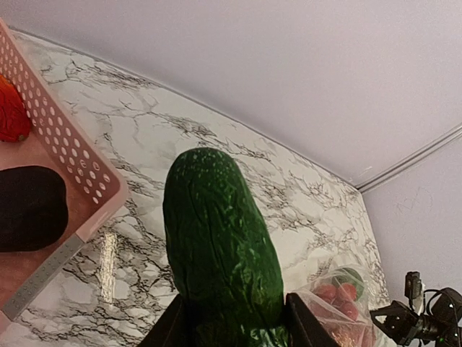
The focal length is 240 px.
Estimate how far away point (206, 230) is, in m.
0.08
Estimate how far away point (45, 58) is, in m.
0.27
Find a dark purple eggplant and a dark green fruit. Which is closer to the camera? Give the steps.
Dark purple eggplant: at (34, 213), depth ≈ 14.8 cm
Dark green fruit: at (224, 262), depth ≈ 7.2 cm
Depths: 7.2 < 14.8
Answer: dark green fruit
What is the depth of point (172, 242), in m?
0.08
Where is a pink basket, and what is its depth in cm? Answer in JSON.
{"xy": [58, 144], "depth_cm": 20.3}
